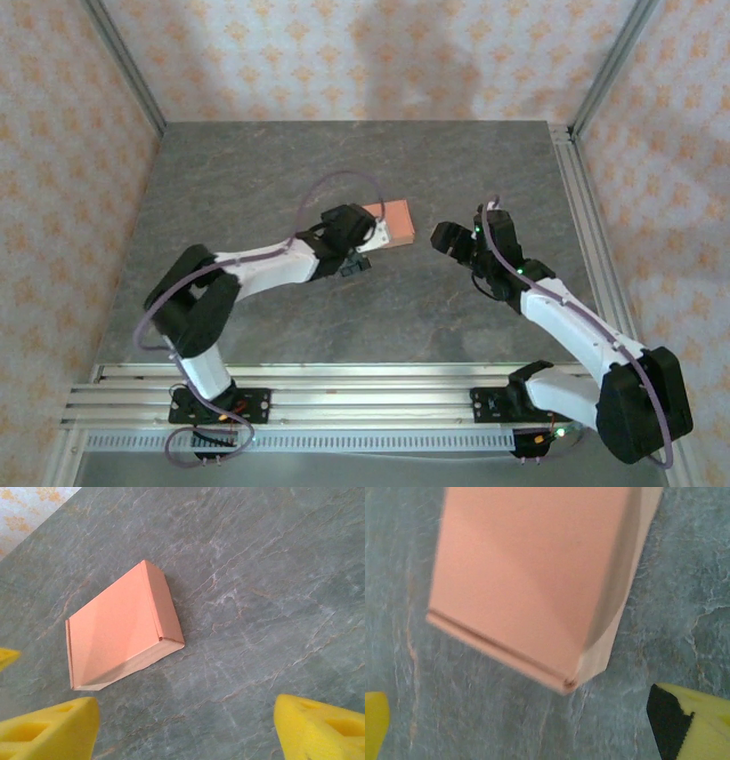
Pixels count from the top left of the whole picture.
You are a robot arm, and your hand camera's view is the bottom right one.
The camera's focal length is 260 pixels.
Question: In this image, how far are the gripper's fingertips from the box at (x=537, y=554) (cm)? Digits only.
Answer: 5.9

